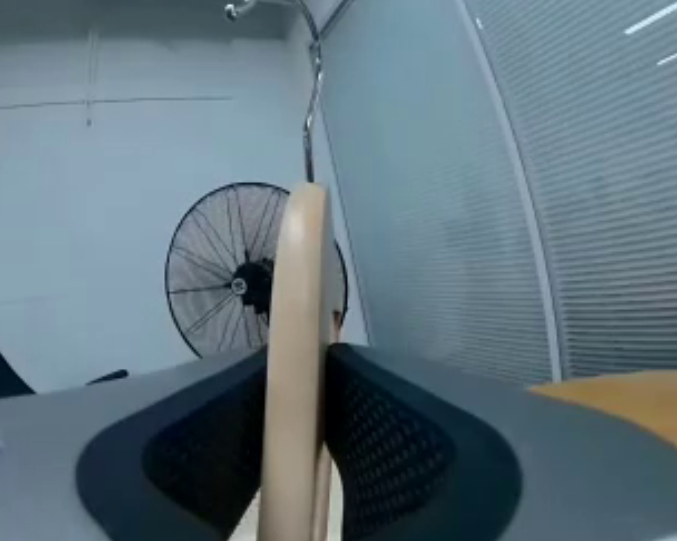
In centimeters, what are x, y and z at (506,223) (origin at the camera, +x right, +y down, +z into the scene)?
(52.4, -12.7, 99.6)

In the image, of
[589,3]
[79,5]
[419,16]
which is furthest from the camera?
[79,5]

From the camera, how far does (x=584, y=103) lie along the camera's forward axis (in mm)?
683

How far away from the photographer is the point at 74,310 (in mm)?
1405

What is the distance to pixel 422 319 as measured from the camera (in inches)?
56.95

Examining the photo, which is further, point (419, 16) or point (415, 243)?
point (415, 243)

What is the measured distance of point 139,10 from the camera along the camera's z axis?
1437mm

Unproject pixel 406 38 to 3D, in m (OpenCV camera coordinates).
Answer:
(0.280, -0.874, 1.088)

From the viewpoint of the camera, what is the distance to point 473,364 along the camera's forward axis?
1.26 meters

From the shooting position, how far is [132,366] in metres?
1.53

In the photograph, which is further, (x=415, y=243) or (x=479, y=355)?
(x=415, y=243)

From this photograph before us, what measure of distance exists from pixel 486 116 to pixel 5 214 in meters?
2.15

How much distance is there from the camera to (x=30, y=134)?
124.4 cm

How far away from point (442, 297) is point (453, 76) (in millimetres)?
816

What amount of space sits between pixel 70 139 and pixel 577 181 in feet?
7.02

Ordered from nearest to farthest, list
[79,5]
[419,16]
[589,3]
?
[589,3] < [419,16] < [79,5]

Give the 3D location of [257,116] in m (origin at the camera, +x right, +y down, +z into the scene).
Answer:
(-0.474, -0.879, 1.775)

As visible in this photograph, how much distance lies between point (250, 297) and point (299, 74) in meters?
1.40

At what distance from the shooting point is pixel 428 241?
130.7 centimetres

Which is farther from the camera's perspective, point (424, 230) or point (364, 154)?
point (364, 154)

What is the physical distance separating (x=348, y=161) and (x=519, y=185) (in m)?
0.92

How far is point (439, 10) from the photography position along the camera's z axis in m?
0.92

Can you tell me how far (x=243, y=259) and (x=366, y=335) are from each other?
87.4 centimetres
